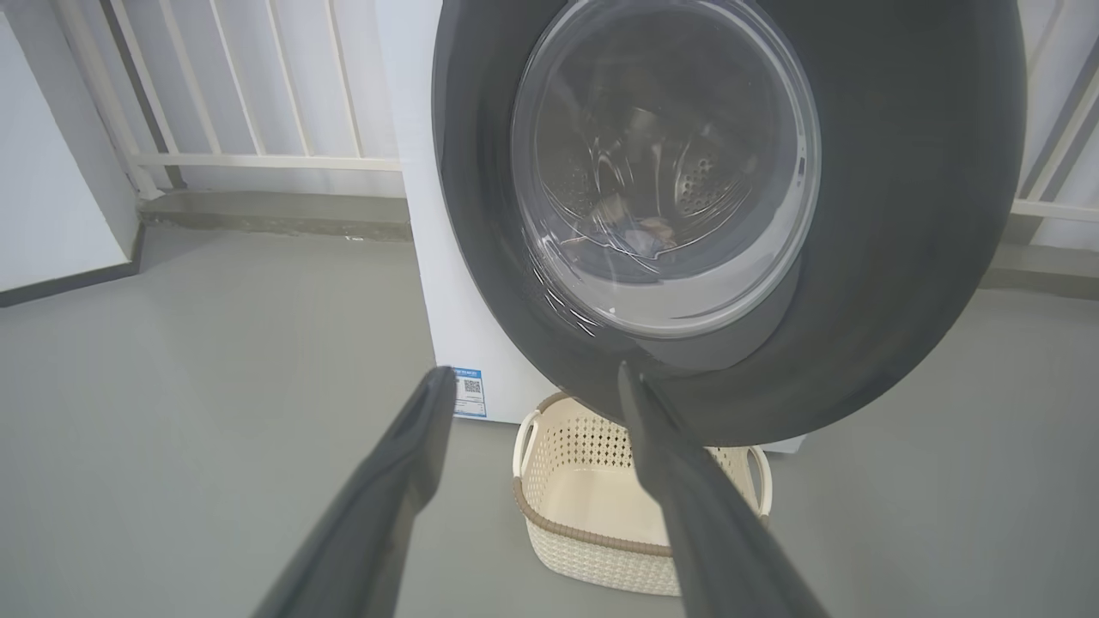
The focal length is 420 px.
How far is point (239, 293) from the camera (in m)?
1.179
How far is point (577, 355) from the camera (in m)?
0.508
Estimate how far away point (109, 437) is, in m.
0.725
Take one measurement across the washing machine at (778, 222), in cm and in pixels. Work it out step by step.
True size ≈ 54.8 cm
Edge pixels: (411, 222), (1004, 222)
Apparent size = 1004 - 411 = 593 px
